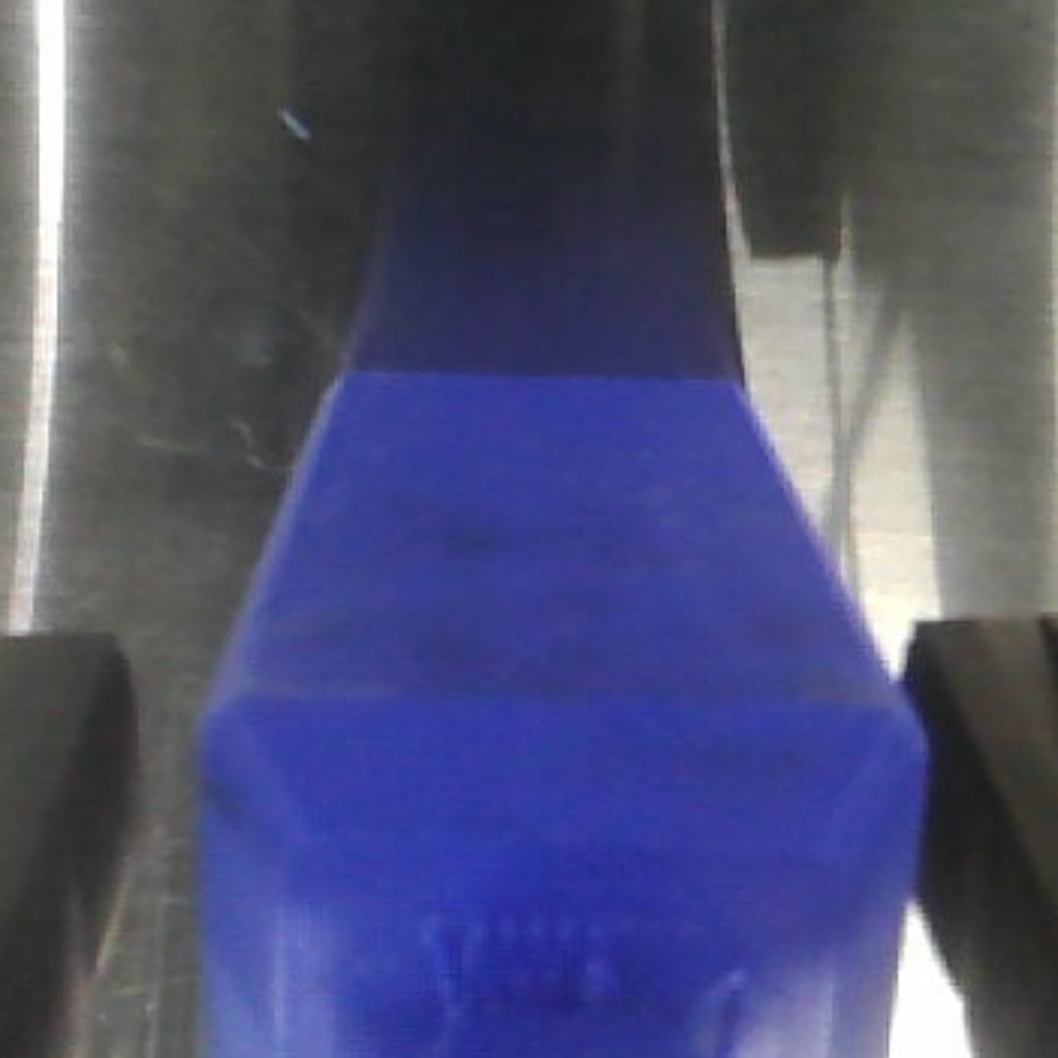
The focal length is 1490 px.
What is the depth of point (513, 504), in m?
0.119
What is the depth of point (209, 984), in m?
0.093
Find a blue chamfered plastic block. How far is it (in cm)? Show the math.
Pixel: (565, 749)
Opposite edges: (206, 727), (917, 727)
Size in the image = 917 - 206 = 711 px
Physical size: about 4.3 cm
Depth = focal length * physical size / size in the image = 1490 * 4.3 / 711 = 9.0 cm
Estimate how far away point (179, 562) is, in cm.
15.4
